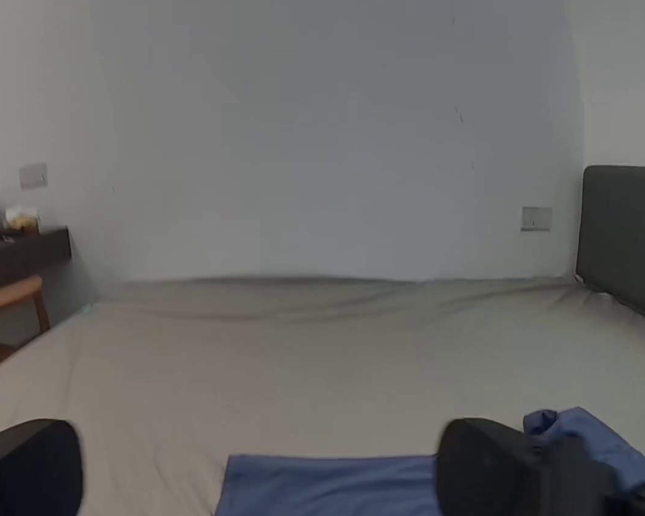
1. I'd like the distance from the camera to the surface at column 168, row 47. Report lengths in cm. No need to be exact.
107 centimetres
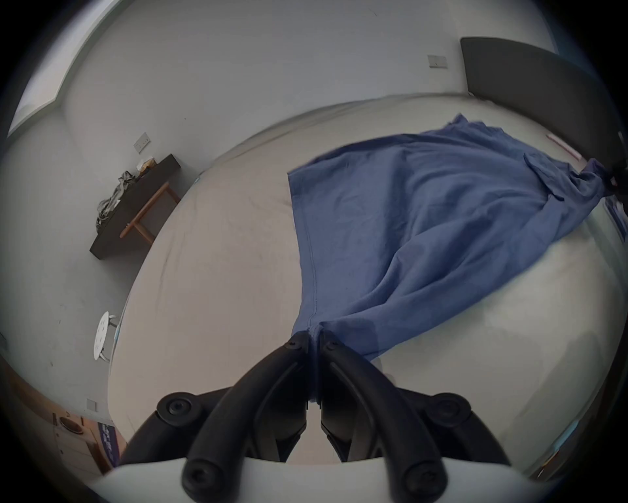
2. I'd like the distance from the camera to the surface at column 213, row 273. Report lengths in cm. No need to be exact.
30 centimetres
